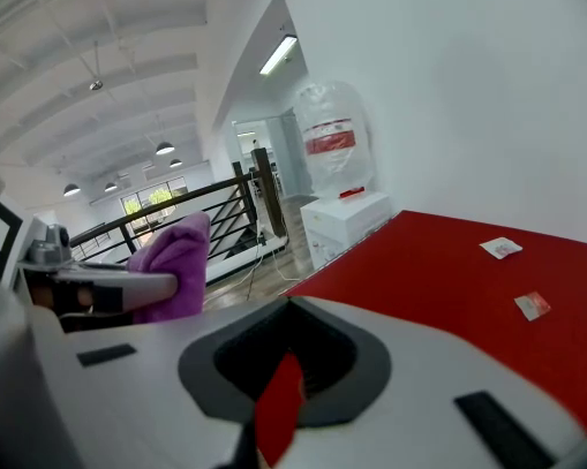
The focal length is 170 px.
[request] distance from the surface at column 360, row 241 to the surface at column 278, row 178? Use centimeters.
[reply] It's about 482.5 cm.
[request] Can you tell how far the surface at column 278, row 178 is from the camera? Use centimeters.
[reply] Maybe 503.5 cm.
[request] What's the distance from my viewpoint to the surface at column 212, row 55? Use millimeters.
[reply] That's 1581 mm.
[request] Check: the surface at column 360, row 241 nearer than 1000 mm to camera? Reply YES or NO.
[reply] YES.
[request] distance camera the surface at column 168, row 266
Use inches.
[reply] It's roughly 5.4 in from the lens.
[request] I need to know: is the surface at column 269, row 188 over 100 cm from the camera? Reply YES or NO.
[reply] YES.
